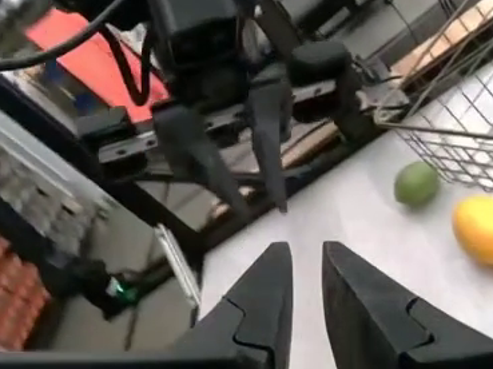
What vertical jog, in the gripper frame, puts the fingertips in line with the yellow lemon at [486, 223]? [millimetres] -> down: 112 millimetres
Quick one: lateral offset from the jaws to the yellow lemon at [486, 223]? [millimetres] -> right: 191 millimetres
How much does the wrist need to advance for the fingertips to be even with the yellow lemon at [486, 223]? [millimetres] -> about 261 millimetres
